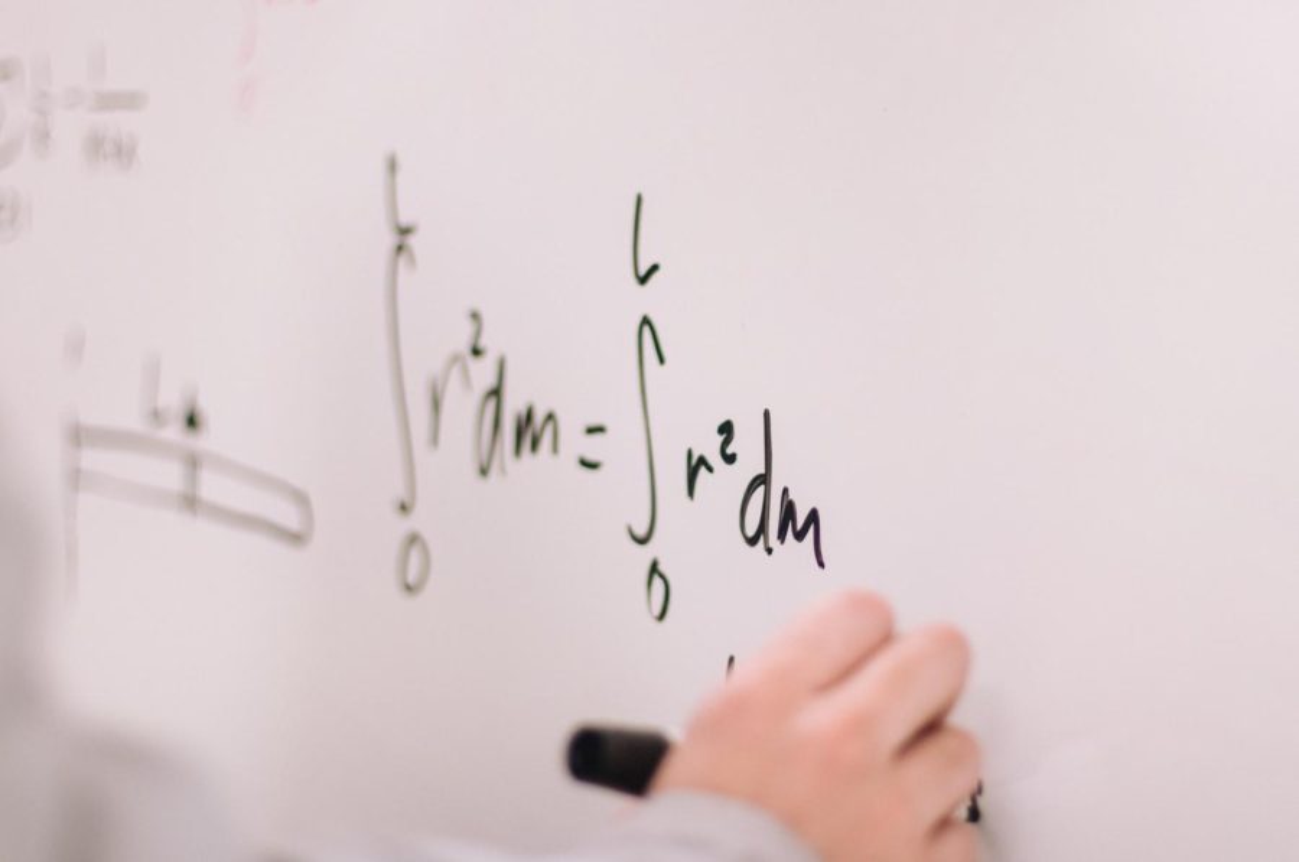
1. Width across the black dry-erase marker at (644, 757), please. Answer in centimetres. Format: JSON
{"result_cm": 1.9}
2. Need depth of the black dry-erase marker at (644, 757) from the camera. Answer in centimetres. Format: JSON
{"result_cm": 52.0}
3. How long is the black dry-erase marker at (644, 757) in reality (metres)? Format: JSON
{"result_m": 0.125}
